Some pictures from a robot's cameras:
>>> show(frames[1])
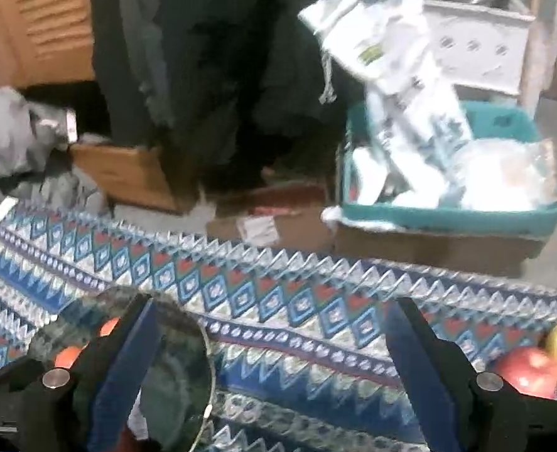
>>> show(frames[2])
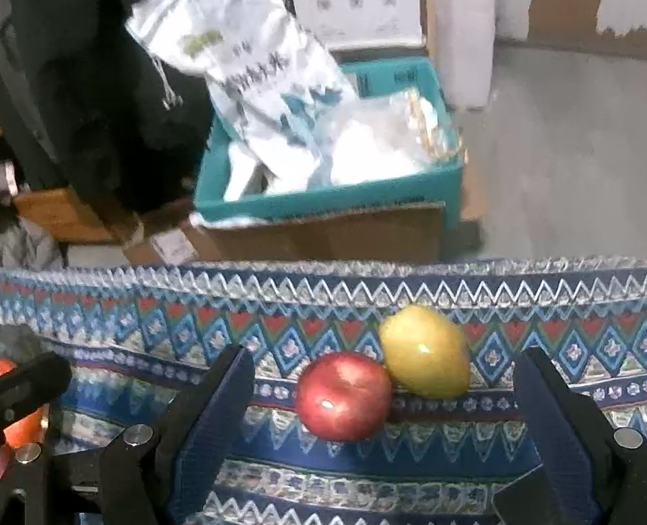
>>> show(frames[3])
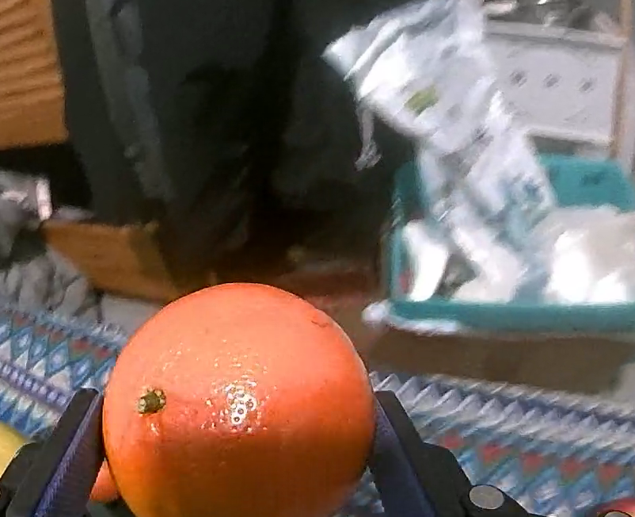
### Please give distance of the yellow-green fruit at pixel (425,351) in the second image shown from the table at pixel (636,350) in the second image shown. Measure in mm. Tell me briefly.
Close to 196mm.

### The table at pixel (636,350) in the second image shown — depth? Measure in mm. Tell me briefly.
It's 281mm away.

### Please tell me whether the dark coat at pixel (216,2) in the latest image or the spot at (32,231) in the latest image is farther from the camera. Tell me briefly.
The spot at (32,231) in the latest image is further away.

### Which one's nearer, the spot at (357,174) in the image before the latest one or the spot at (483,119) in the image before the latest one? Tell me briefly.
The spot at (357,174) in the image before the latest one.

